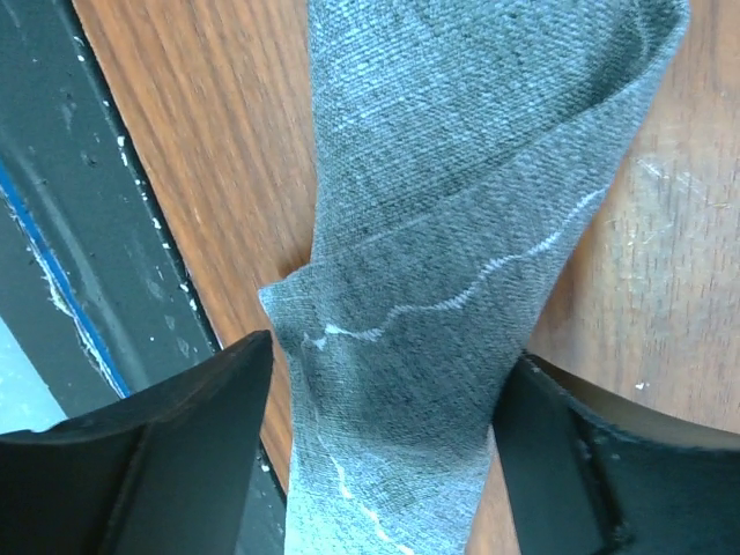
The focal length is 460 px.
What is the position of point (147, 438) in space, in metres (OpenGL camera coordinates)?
(-0.037, -0.025, -0.072)

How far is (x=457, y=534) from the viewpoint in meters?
0.157

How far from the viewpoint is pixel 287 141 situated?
0.138 m

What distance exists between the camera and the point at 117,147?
0.154 metres

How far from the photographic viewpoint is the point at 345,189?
0.114m

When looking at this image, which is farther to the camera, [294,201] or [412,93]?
[294,201]

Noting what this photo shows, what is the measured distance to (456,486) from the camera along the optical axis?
14.3 cm

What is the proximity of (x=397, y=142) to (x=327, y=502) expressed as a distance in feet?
0.404

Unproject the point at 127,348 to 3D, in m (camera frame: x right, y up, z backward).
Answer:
(-0.112, -0.029, -0.202)

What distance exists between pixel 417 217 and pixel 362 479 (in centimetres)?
8.8

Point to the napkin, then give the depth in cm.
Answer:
(463, 174), 10.5 cm

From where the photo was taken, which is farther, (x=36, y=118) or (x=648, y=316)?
(x=36, y=118)

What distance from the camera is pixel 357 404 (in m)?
0.132

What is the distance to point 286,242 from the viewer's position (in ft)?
0.511

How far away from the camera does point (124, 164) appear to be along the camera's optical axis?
0.157m

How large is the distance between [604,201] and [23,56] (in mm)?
185

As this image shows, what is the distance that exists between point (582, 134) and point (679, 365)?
87mm

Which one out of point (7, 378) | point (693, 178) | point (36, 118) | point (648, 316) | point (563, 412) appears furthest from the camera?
point (7, 378)
